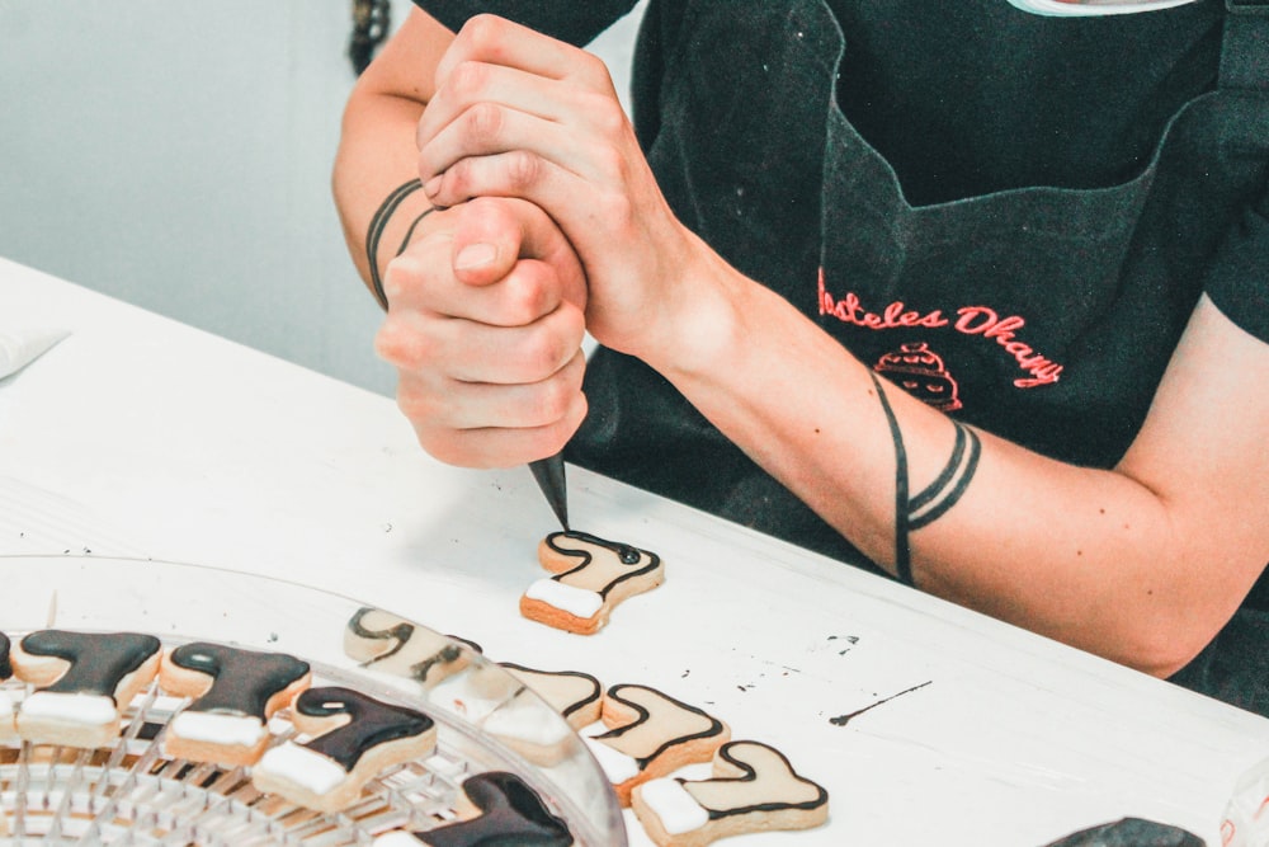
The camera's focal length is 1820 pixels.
What's the range from the camera to the decorated cookie at <340, 747>?
[A] 295 mm
[B] 414 mm
[C] 583 mm
Answer: [C]
